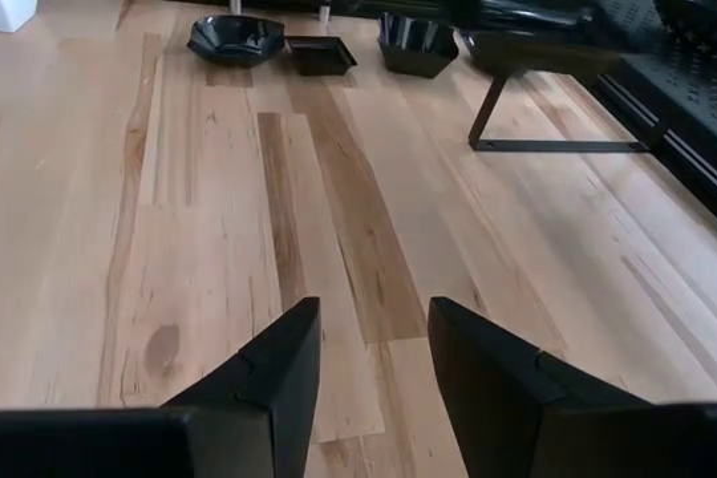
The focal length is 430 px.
(1) Determine the lateral and vertical displacement of the end effector required to align it with the square plate at pixel (321, 55) in the tool frame. Measure in millimeters. No need to be exact.
Solution: 30 to the left, then 77 up
(2) how much further does the gripper need to advance to be level with the square plate at pixel (321, 55)
Measure in millimeters. No need to be exact. Number only.
Solution: 386
